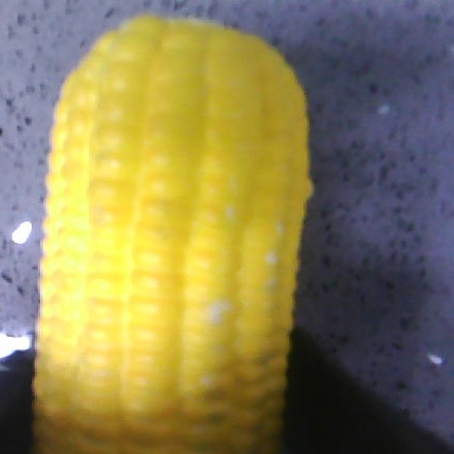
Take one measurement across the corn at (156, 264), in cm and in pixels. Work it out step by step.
Physical span ≈ 4.5 cm
Edges: (42, 257), (295, 274)
Span in pixels = sqrt((295 - 42)^2 + (274 - 257)^2) = 254 px
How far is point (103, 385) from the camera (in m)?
0.084
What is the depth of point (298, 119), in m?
0.087
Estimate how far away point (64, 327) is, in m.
0.087
